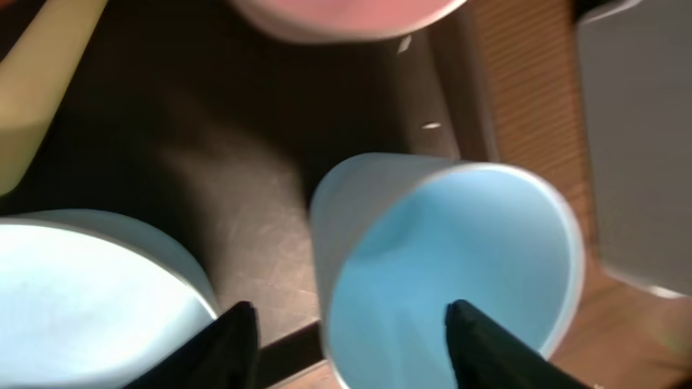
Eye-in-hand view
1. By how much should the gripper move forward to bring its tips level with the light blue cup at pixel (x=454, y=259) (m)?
About 0.039 meters
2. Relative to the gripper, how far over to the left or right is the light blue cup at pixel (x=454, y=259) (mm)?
42 millimeters to the right
